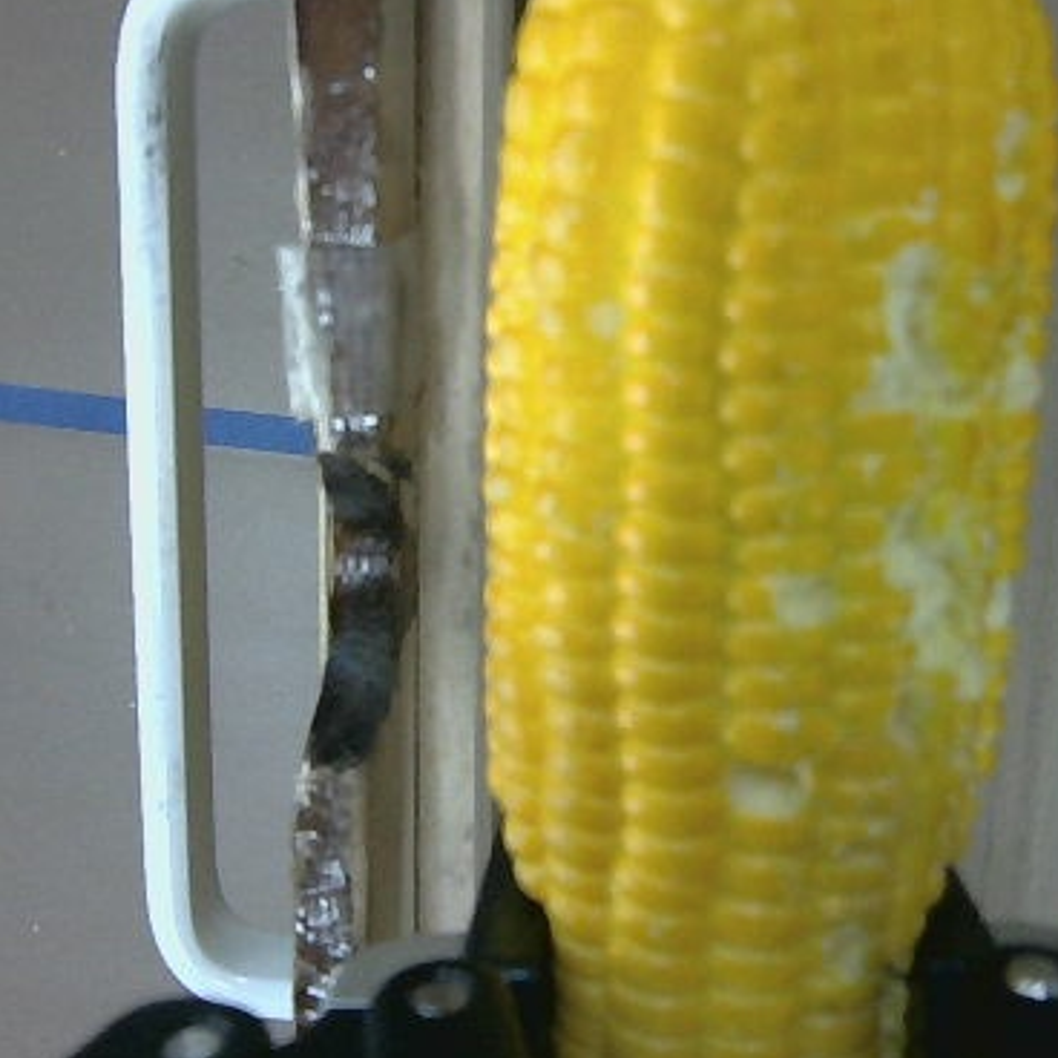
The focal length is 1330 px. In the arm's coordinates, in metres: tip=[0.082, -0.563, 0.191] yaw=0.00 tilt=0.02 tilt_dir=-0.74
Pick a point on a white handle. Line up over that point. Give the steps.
White handle: pixel (231, 961)
Spot straight below the gripper: (703, 868)
Error right in the image ≈ -0.072 m
Error up in the image ≈ -0.041 m
Image right, in the arm's axes = (cos(yaw), sin(yaw)) = (cos(0.00), sin(0.00)) = (1.000, 0.000)
Image up, in the arm's axes = (-sin(yaw), cos(yaw)) = (0.000, 1.000)
Move = error right × image right + error up × image up = -0.072 × (1.000, 0.000) + (-0.041) × (0.000, 1.000) = (-0.072, -0.041) m
Goal = tip + move = (0.082, -0.563) + (-0.072, -0.041) = (0.010, -0.604) m
Length of the move = √((-0.072)² + (-0.041)²) = 0.083 m
Lined up before moving (within 0.02 m)? 0.083 ≥ 0.02, so no
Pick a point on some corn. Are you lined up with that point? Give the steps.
Corn: pixel (780, 205)
Spot straight below the gripper: (703, 868)
Error right in the image ≈ 0.004 m
Error up in the image ≈ 0.078 m
Image right, in the arm's axes = (cos(yaw), sin(yaw)) = (cos(0.00), sin(0.00)) = (1.000, 0.000)
Image up, in the arm's axes = (-sin(yaw), cos(yaw)) = (0.000, 1.000)
Move = error right × image right + error up × image up = 0.004 × (1.000, 0.000) + 0.078 × (0.000, 1.000) = (0.004, 0.078) m
Goal = tip + move = (0.082, -0.563) + (0.004, 0.078) = (0.086, -0.485) m
Length of the move = √(0.004² + 0.078²) = 0.078 m
Lined up (within 0.02 m)? 0.078 ≥ 0.02, so no
